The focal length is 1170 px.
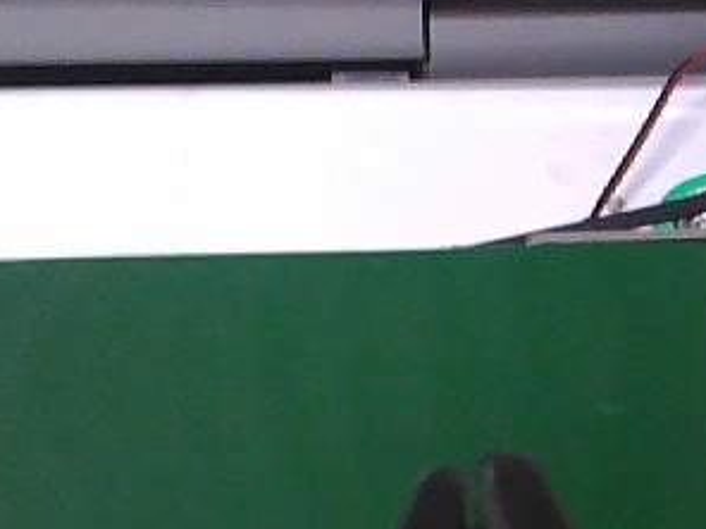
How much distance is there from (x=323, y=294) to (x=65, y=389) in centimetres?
8.4

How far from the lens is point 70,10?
0.57 meters

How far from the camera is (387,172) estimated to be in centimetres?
52.9

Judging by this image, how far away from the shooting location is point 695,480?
32.5 centimetres

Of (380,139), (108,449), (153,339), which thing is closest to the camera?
(108,449)

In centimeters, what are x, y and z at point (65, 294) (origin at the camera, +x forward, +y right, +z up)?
(39.6, -9.3, -1.0)

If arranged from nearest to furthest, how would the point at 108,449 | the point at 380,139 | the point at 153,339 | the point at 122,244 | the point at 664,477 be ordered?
the point at 664,477 → the point at 108,449 → the point at 153,339 → the point at 122,244 → the point at 380,139

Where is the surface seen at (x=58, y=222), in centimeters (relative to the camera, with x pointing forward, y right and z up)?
(52.1, -12.6, 1.8)

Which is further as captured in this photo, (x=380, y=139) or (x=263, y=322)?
(x=380, y=139)

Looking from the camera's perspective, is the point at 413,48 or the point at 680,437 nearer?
the point at 680,437

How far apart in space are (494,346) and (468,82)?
0.776 ft

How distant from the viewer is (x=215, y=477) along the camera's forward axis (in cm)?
34.1

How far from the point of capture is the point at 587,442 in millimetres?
338

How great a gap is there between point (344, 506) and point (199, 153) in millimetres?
255

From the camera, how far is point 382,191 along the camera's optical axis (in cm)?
52.1

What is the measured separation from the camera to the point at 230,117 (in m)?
0.56

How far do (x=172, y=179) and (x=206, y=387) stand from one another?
7.49 inches

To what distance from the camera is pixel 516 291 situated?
381 millimetres

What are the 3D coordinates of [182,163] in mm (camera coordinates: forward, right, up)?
(544, -77, 46)

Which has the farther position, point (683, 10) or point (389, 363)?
point (683, 10)

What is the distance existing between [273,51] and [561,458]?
31.2 centimetres

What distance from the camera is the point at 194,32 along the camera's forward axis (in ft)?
1.89

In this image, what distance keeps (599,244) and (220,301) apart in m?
0.13
